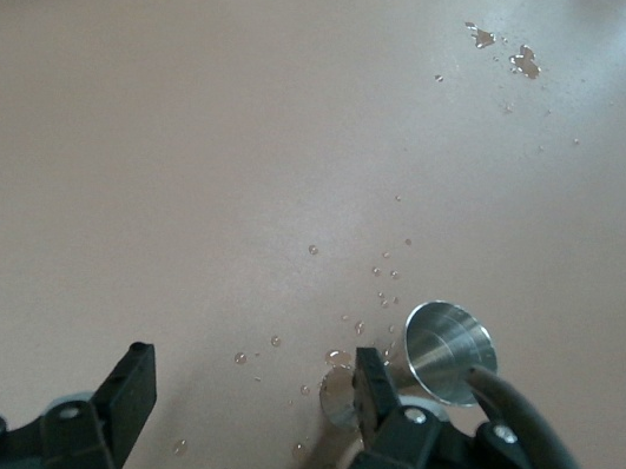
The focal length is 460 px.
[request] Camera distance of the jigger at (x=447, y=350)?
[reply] 224 mm.
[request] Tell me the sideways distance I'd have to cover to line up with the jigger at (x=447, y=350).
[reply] Right by 91 mm.
